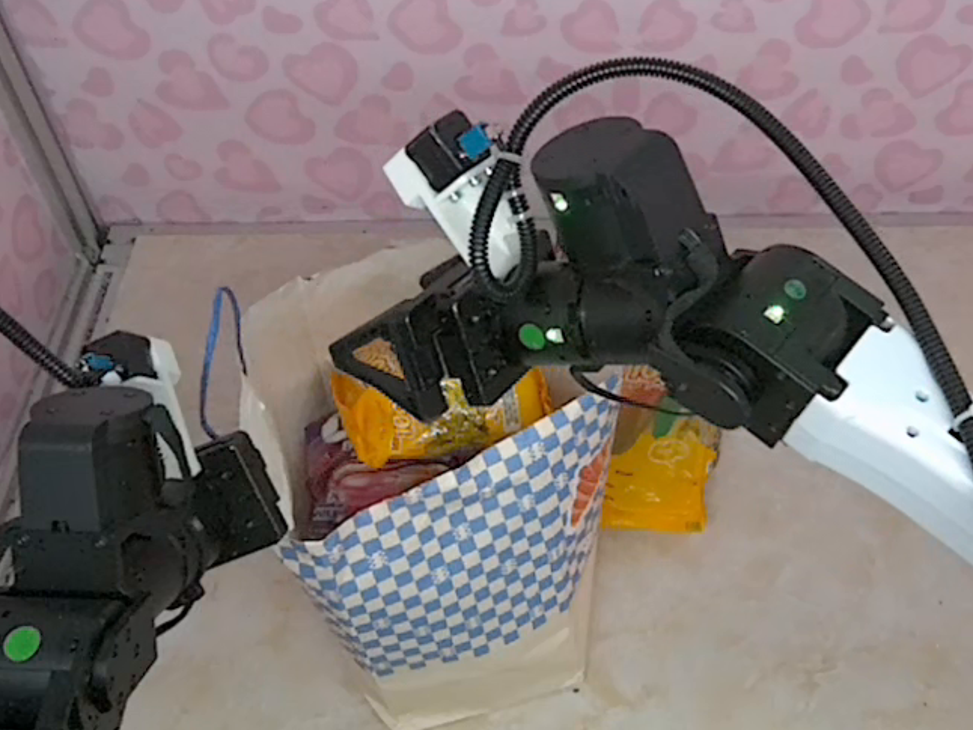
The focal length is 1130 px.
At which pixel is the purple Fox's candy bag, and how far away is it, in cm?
(336, 485), 86.9 cm
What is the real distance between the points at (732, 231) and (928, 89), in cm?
24.5
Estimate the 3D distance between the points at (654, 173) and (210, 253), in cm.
82.1
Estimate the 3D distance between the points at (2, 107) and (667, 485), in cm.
73.0
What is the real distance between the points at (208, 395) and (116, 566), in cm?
17.6
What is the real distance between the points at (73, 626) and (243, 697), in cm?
44.8
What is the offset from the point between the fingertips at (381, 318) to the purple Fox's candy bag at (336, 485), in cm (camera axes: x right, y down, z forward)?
-6.7, 12.8, 19.2
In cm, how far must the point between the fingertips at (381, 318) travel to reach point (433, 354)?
9.5
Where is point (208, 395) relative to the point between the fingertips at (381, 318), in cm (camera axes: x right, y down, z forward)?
-10.6, 4.7, 0.8
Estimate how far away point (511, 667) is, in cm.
81.8
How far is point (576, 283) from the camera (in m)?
0.58
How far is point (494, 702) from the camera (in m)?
0.89
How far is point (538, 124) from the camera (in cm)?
58.6
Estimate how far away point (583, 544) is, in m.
0.82
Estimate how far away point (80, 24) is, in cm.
106.5
